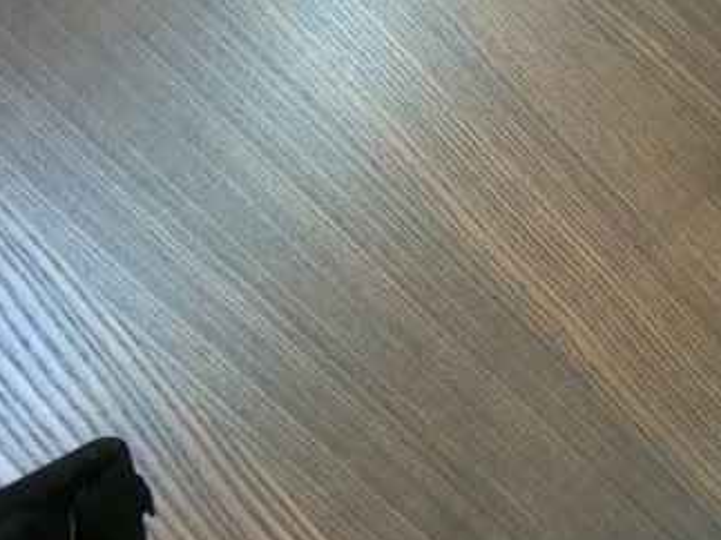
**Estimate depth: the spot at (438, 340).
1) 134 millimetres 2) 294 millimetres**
2

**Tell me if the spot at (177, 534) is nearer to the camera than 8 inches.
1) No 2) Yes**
1

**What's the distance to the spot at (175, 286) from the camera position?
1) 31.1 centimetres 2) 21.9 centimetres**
1

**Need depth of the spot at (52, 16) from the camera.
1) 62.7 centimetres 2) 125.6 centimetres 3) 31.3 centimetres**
3

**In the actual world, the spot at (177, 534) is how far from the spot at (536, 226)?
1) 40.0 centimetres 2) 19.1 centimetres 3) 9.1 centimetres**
2

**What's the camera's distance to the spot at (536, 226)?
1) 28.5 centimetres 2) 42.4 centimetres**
1

